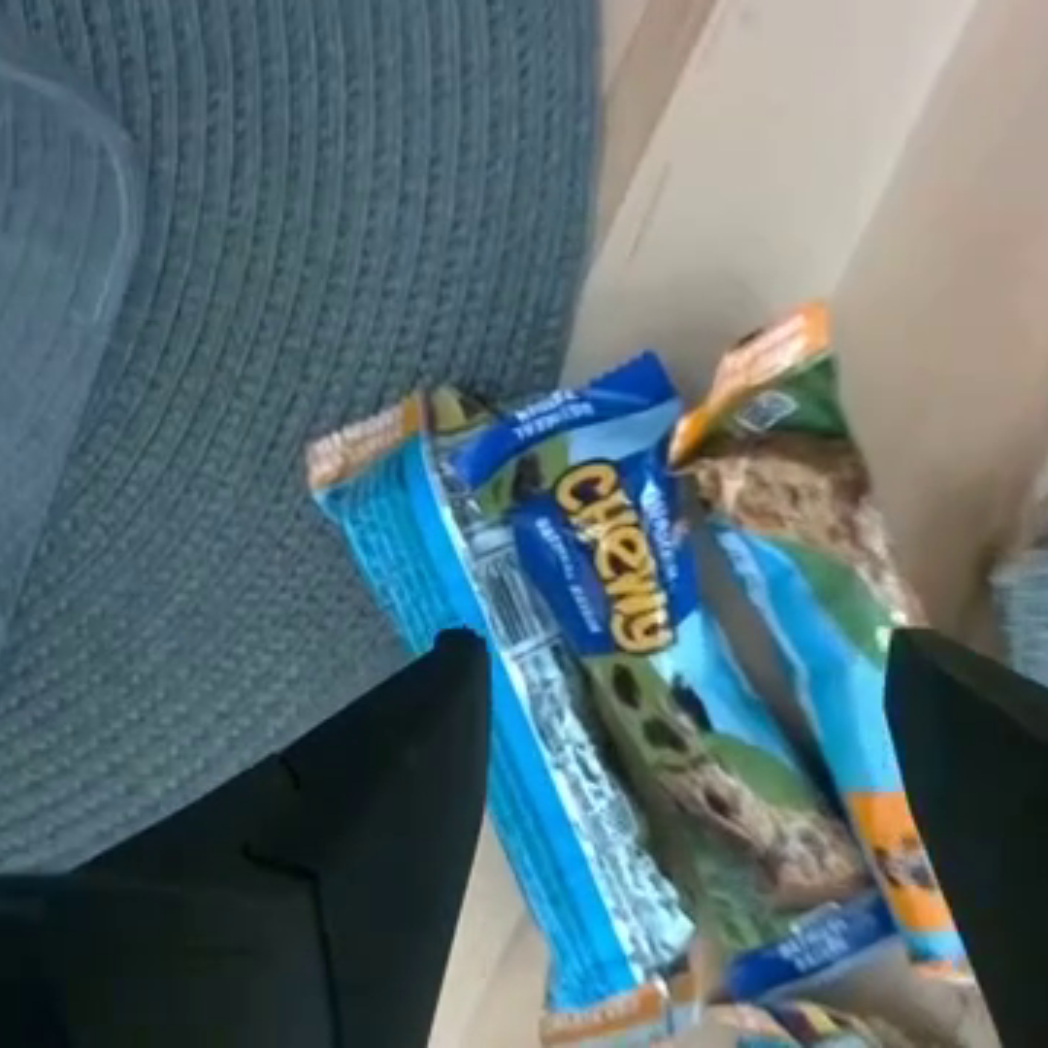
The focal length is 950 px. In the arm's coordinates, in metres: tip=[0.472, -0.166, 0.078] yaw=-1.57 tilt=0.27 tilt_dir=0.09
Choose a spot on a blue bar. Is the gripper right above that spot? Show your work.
Blue bar: pixel (601, 685)
Going straight down, the gripper lands at: (689, 594)
Error right in the picture ≈ -0.016 m
Error up in the picture ≈ -0.018 m
Picture right, in the arm's axes = (cos(yaw), sin(yaw)) = (cos(-1.57), sin(-1.57)) = (0.001, -1.000)
Picture up, in the arm's axes = (-sin(yaw), cos(yaw)) = (1.000, 0.001)
Move = error right × picture right + error up × picture up = -0.016 × (0.001, -1.000) + (-0.018) × (1.000, 0.001) = (-0.018, 0.016) m
Target = tip + move = (0.472, -0.166) + (-0.018, 0.016) = (0.454, -0.150) m
Distance to move = √((-0.018)² + 0.016²) = 0.024 m
Lined up (within 0.02 m)? 0.024 ≥ 0.02, so no
